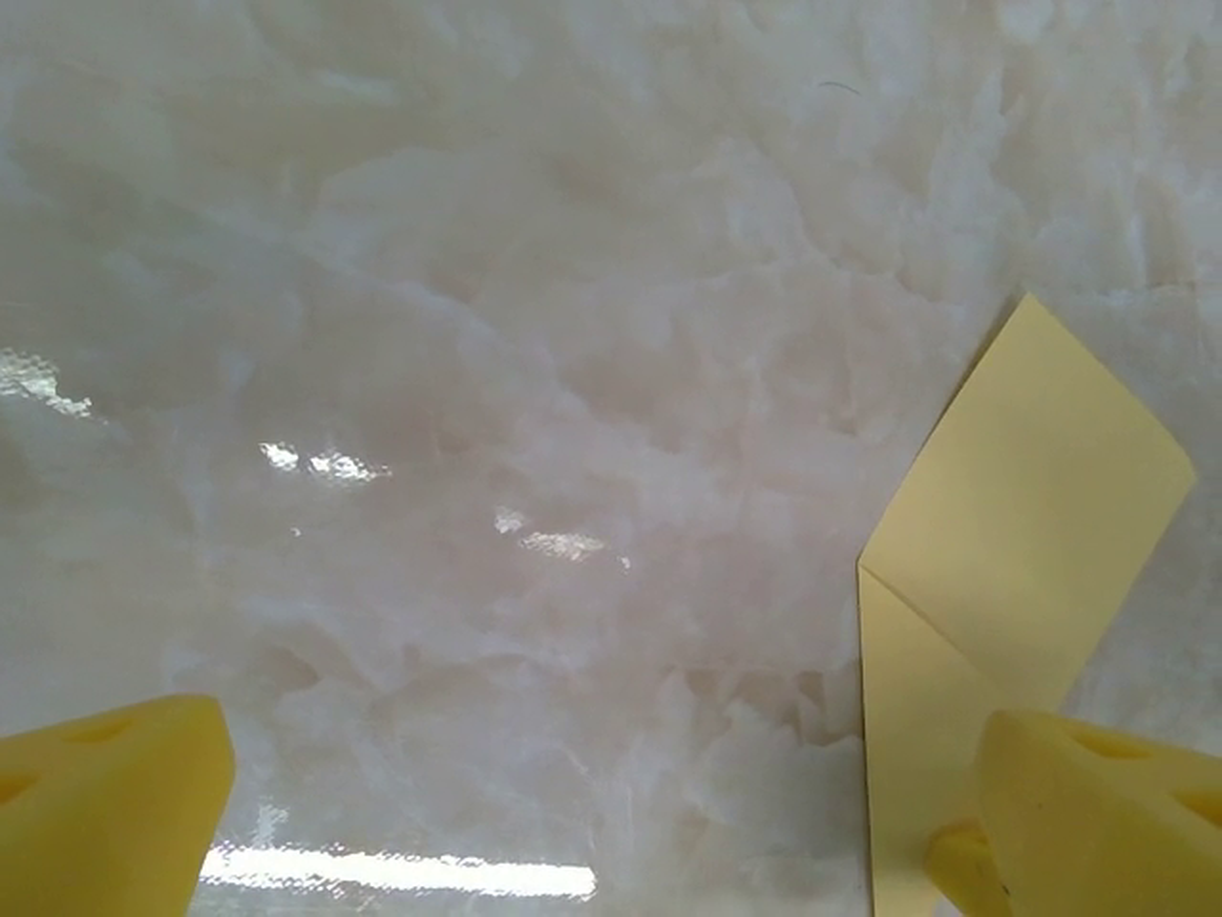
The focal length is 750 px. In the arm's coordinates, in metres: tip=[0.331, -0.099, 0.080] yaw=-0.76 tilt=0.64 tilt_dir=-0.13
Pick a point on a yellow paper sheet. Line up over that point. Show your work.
Yellow paper sheet: at (1033, 507)
Where the gripper would land: (431, 604)
Gap right in the picture ≈ 0.195 m
Gap up in the picture ≈ 0.006 m
Picture right, in the arm's axes = (cos(yaw), sin(yaw)) = (cos(-0.76), sin(-0.76)) = (0.725, -0.689)
Picture up, in the arm's axes = (-sin(yaw), cos(yaw)) = (0.689, 0.725)
Move = gap right × picture right + gap up × picture up = 0.195 × (0.725, -0.689) + 0.006 × (0.689, 0.725) = (0.146, -0.130) m
Target = tip + move = (0.331, -0.099) + (0.146, -0.130) = (0.477, -0.229) m
Distance to move = √(0.146² + (-0.130)²) = 0.195 m
Lined up before the move (within 0.02 m)? 0.195 ≥ 0.02, so no
